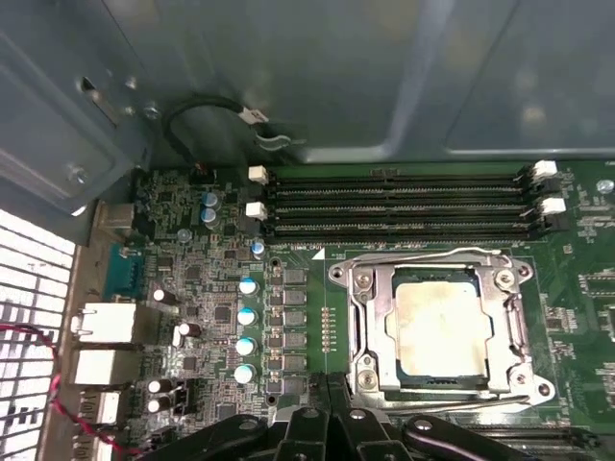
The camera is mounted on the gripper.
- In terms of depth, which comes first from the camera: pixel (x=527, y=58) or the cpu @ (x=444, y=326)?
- pixel (x=527, y=58)
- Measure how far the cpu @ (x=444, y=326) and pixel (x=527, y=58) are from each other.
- about 12 cm
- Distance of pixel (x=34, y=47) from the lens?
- about 11 cm
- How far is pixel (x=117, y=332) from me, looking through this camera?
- about 16 cm
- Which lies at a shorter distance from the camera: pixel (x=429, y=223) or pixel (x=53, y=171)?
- pixel (x=53, y=171)
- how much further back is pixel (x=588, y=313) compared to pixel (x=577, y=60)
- about 4 cm
